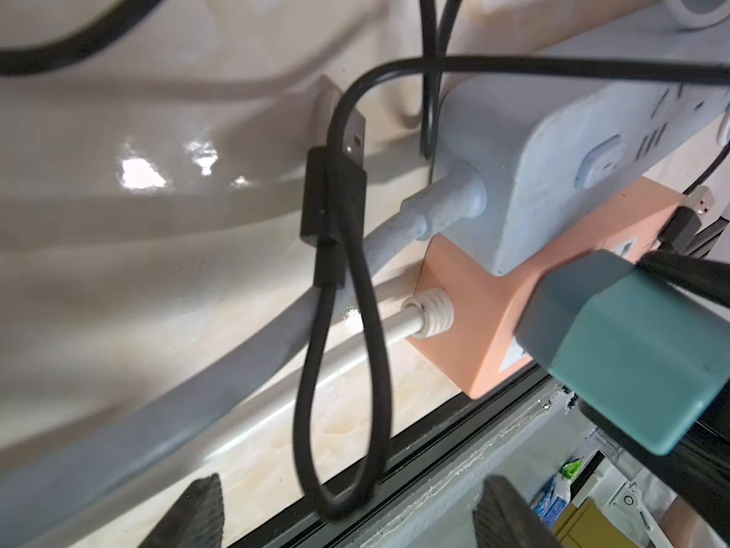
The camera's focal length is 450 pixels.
Query: What's the fingertip-to-target distance if the target is the peach-orange plastic power strip near [468, 312]? Give it in cm.
Result: around 6.4 centimetres
